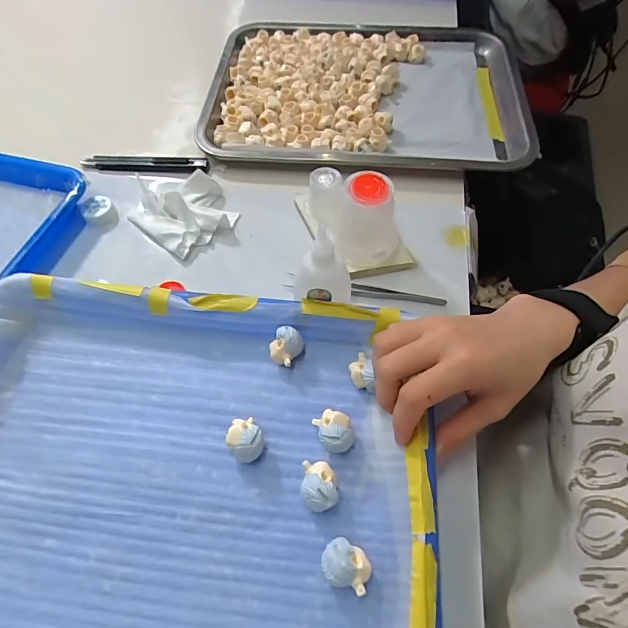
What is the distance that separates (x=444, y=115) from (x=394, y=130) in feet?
0.233

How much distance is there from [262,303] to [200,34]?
603 millimetres

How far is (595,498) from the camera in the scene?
219 mm

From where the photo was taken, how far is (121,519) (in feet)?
0.855

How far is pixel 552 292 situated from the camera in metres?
0.295

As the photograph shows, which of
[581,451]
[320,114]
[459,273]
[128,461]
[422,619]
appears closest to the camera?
[422,619]

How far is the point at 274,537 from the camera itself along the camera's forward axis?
0.838 ft

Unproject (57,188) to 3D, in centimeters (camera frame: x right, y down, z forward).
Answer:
(-24.9, -12.1, 39.8)

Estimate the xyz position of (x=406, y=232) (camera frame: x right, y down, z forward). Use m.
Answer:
(0.086, -0.076, 0.382)

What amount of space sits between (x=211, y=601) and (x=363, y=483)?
4.44 inches

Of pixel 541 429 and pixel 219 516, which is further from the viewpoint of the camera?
pixel 541 429

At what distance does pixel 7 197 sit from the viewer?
15.78 inches

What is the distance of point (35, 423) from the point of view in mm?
296

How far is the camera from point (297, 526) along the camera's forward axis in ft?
0.849

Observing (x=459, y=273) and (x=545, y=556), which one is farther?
(x=459, y=273)

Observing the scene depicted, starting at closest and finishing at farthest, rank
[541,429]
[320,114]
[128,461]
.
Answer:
[128,461] < [541,429] < [320,114]

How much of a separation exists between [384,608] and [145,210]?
0.368 meters

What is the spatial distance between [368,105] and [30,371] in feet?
1.342

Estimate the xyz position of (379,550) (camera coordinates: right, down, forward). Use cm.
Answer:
(3.9, 14.2, 24.7)

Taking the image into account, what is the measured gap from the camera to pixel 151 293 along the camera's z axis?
316 mm

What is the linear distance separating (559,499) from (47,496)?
33.3cm

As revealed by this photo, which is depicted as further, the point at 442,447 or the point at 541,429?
the point at 541,429

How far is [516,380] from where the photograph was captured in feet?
0.832
